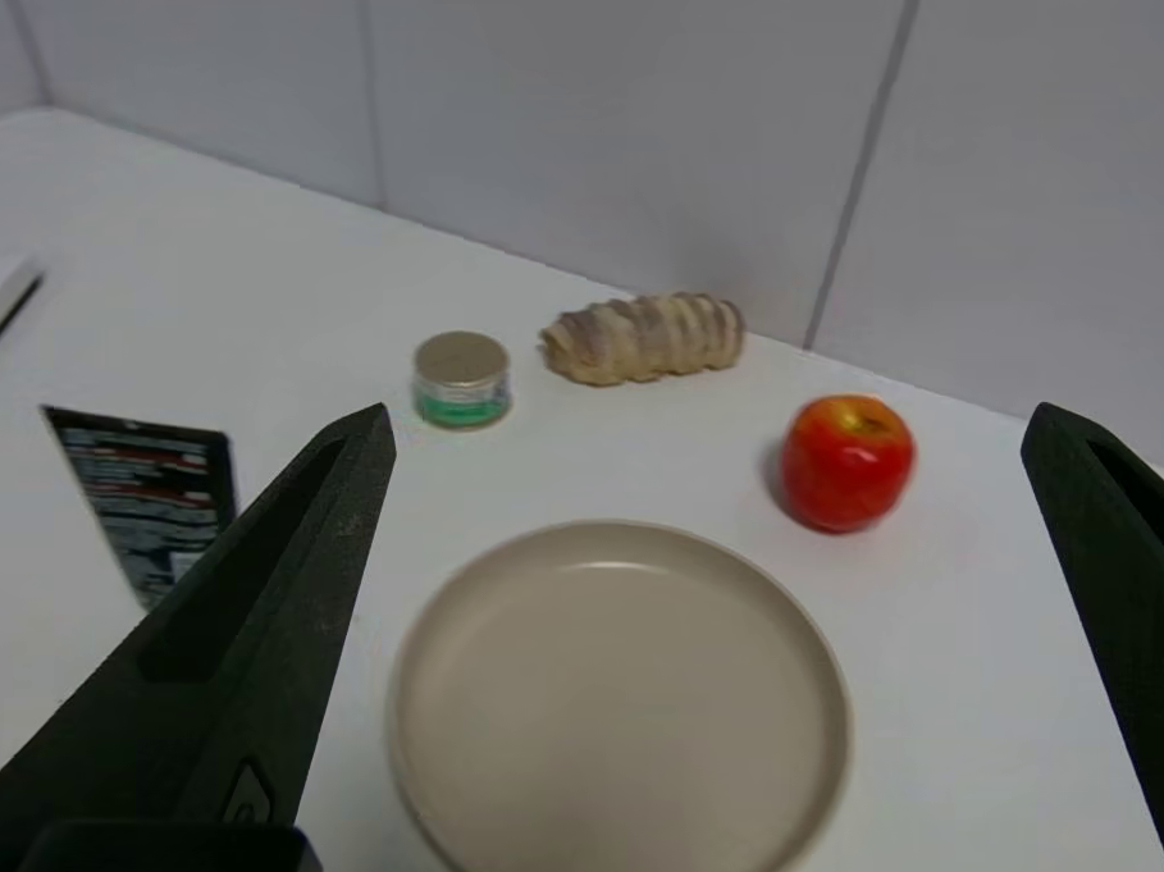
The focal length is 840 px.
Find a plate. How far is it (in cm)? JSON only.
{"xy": [619, 731], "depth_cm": 40.1}
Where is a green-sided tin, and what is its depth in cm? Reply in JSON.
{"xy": [459, 386], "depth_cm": 54.1}
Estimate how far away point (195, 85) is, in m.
0.770
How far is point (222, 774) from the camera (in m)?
0.074
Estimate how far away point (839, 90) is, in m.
0.550
